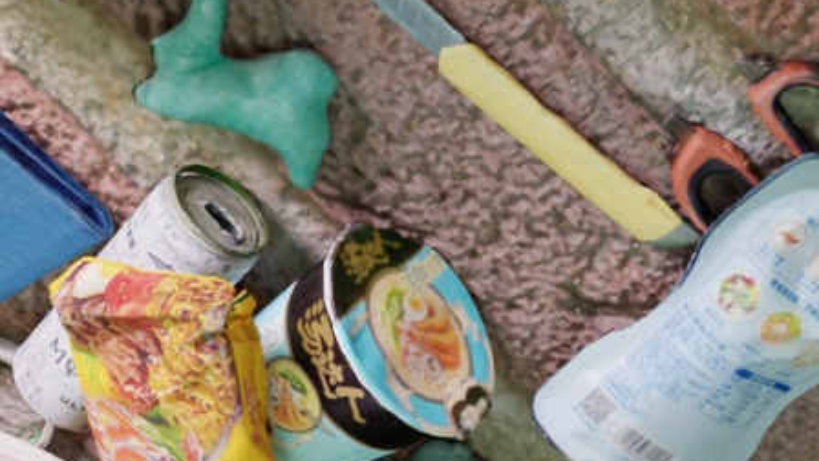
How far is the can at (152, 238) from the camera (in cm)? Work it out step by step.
Opposite edges: (26, 402), (242, 187)
True span ≈ 14.8 cm
Apparent span = √((242 − 26)² + (402 − 187)²) = 305 px
Focal length ≈ 1680 px
Distance = focal length × true span / apparent span = 1680 × 14.8 / 305 = 81.5 cm
